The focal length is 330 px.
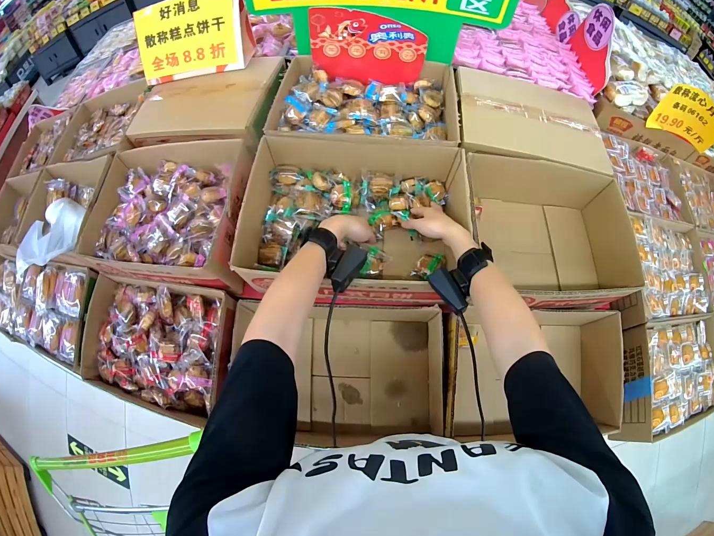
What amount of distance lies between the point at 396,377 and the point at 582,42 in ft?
3.591

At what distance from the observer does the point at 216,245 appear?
1.687ft

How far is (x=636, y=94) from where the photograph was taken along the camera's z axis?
543mm

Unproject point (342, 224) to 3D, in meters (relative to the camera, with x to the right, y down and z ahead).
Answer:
(-0.023, -0.067, 0.502)

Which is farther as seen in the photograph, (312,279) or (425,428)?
(425,428)

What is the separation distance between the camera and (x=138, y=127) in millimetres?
629

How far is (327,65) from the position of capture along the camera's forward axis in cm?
68.6

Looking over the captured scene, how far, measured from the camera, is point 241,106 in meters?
0.618

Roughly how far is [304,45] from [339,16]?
0.118 meters

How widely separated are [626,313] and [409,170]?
63.8 cm

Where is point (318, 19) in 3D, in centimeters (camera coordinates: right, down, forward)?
(-10.4, -54.0, 55.8)

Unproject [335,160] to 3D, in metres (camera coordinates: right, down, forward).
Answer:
(-0.047, -0.220, 0.648)

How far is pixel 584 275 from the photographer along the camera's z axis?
62.8 cm

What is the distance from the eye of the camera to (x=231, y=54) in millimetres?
602

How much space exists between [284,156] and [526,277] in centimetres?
58.3

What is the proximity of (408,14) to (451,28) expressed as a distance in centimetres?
10.2

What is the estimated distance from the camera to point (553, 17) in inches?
29.82

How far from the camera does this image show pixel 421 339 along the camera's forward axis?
686 mm

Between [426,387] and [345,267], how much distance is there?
357 mm
